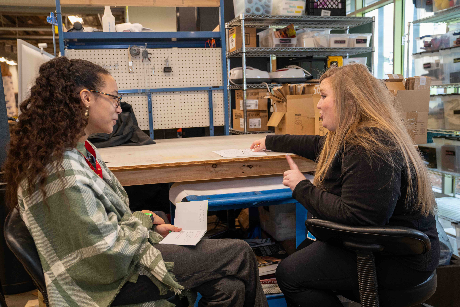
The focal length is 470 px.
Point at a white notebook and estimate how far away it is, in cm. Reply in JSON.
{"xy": [188, 223], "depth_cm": 162.3}
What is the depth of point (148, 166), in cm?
178.2
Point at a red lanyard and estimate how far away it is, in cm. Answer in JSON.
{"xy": [89, 163], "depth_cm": 147.6}
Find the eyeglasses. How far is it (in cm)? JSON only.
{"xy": [112, 95], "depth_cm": 149.4}
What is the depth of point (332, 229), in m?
1.43
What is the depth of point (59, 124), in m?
1.34
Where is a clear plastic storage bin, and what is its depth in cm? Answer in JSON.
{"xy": [274, 40], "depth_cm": 333.8}
